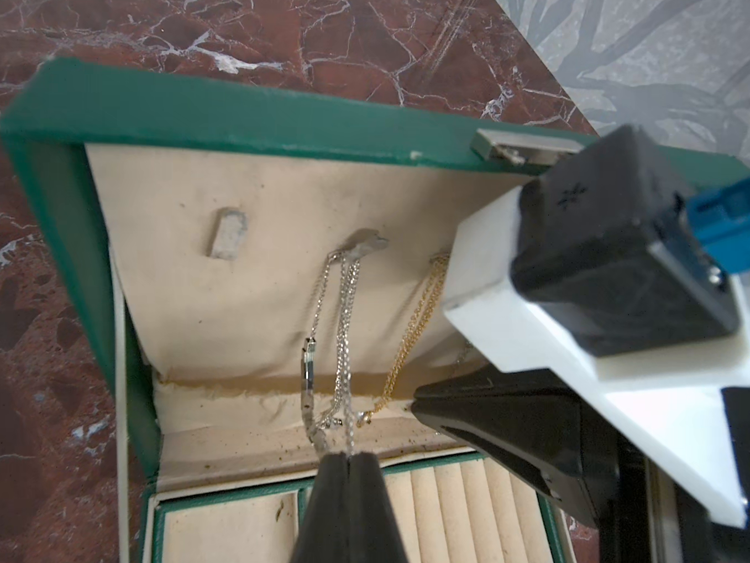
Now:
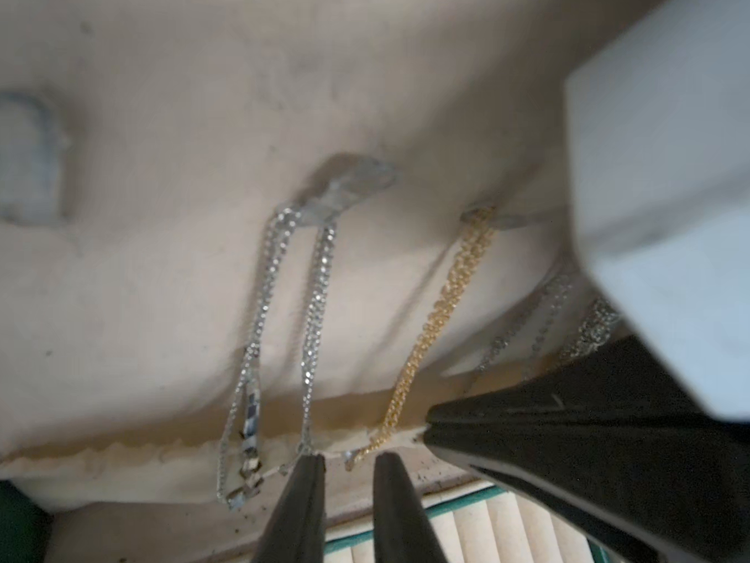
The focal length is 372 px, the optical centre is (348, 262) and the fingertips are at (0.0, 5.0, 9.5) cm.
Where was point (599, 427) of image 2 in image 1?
[509, 397]
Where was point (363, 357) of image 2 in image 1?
[372, 346]
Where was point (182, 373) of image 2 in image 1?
[262, 344]
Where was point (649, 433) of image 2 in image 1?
[533, 399]
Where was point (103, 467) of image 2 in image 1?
[214, 395]
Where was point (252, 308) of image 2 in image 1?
[310, 306]
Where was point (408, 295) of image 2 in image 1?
[400, 305]
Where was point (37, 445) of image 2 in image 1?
[176, 379]
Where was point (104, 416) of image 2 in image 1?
[214, 366]
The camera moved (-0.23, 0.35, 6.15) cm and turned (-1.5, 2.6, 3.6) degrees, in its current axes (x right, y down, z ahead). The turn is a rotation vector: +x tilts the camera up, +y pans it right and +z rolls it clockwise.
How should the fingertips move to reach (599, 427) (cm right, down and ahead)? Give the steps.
Match in image 1: (509, 397)
Lens distortion: small
Without the rotation = (509, 397) rotated by (1.5, -2.6, -3.6) degrees = (496, 374)
Disparity in x = 496 - 599 = -103 px
Pixels from centre = 496 - 348 = 148 px
Depth = (focal length · move right - pixels from centre · move ahead) / disparity = (372 · (-0.23) - 148 · 6.15) / (-103) = (-85.56 - 910.2) / (-103) = -995.76 / (-103) = 9.7 cm
Right of the camera ≈ 6.5 cm
Down from the camera ≈ 4.0 cm
Offset = (right, down, depth) - fingertips = (6.5, 4.0, 9.7) - (0.0, 5.0, 9.5) = (6.5, -1.0, 0.2) cm
Would the fingertips close on that exact spot? no
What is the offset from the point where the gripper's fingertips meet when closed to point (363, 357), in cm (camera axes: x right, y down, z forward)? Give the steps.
Match in image 1: (372, 346)
Lens distortion: small, but non-square pixels can throw off triangulation
Depth by eye ≈ 10.8 cm
Right of the camera ≈ 0.5 cm
Down from the camera ≈ 2.6 cm
Offset = (right, down, depth) - fingertips = (0.5, 2.6, 10.8) - (0.0, 5.0, 9.5) = (0.5, -2.4, 1.3) cm
Would the fingertips close on that exact spot? no
